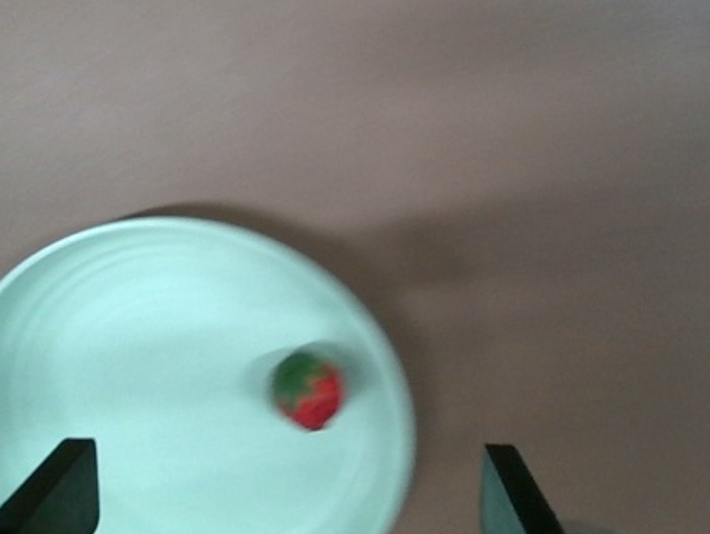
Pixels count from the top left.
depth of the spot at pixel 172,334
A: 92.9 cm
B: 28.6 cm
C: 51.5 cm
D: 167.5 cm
B
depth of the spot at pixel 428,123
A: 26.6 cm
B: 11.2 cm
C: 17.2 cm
A
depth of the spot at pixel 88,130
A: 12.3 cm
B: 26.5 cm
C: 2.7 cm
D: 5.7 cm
B
